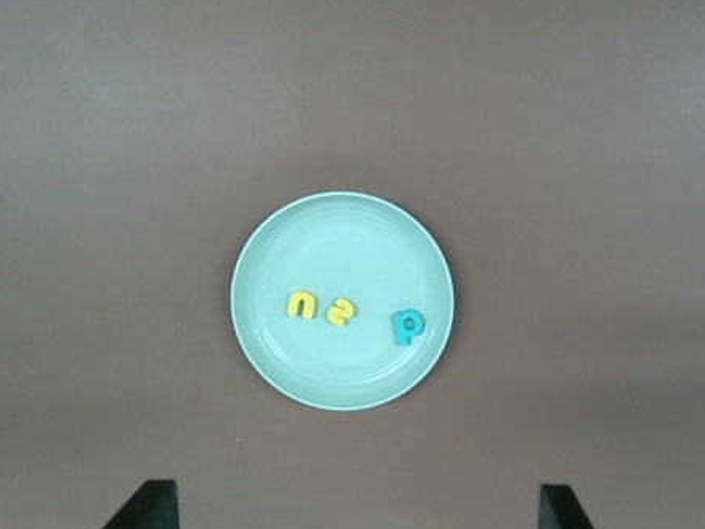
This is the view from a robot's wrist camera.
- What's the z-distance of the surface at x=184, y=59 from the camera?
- The range from the camera to the surface at x=184, y=59 is 56 centimetres.
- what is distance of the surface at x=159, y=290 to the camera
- The camera's distance to the surface at x=159, y=290 comes out to 59 centimetres.
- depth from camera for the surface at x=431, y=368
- The camera's distance to the surface at x=431, y=368 comes out to 57 centimetres.
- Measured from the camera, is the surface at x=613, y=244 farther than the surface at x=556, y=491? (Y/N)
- Y.
